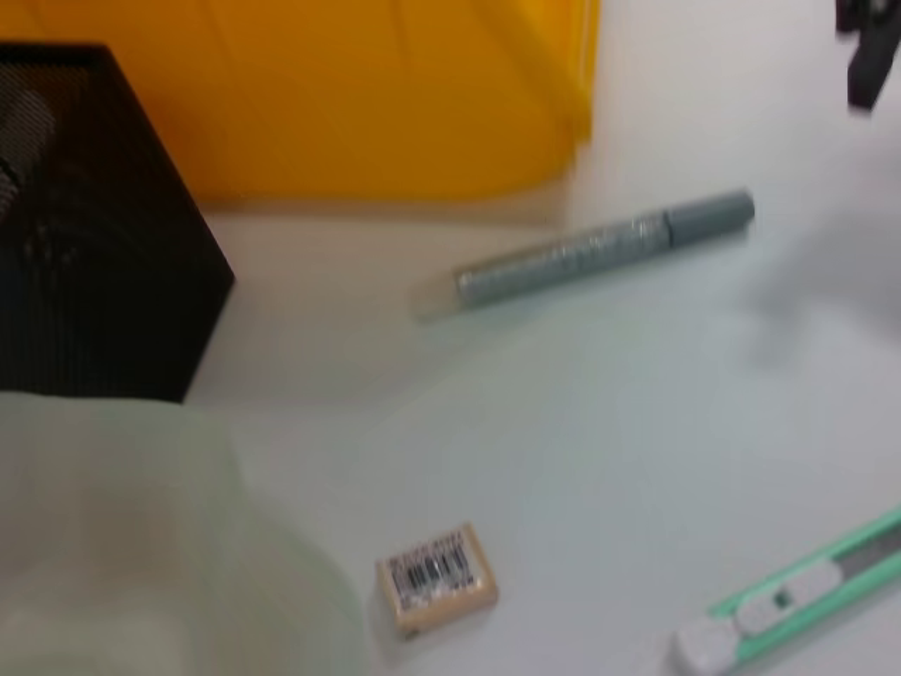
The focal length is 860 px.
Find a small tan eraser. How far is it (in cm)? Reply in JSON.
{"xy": [439, 580], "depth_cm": 25.5}
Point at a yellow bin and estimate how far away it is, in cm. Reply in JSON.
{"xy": [368, 99], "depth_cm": 30.5}
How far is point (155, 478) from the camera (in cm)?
25.2
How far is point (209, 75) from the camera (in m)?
0.30
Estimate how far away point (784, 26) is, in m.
0.38
